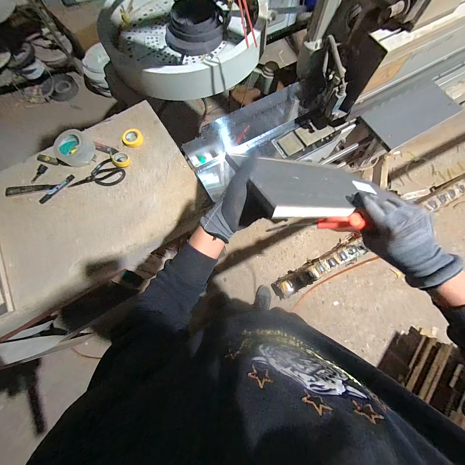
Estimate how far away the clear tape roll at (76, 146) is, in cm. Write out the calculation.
Opposite edges: (52, 148), (95, 148)
Physical size parallel to the image plane ≈ 14.5 cm
Size in pixels = 95 − 52 = 43 px
Focal length ≈ 200 px
Distance = focal length × physical size / size in pixels = 200 × 14.5 / 43 = 67.4 cm
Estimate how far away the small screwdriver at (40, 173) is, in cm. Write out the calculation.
Opposite edges: (45, 165), (31, 183)
Physical size parallel to the image plane ≈ 7.6 cm
Size in pixels = √((45 − 31)² + (183 − 165)²) = 23 px
Distance = focal length × physical size / size in pixels = 200 × 7.6 / 23 = 66.1 cm
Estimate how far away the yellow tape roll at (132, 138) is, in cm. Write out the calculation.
Opposite edges: (121, 138), (143, 138)
Physical size parallel to the image plane ≈ 7.6 cm
Size in pixels = 143 − 121 = 22 px
Distance = focal length × physical size / size in pixels = 200 × 7.6 / 22 = 69.1 cm
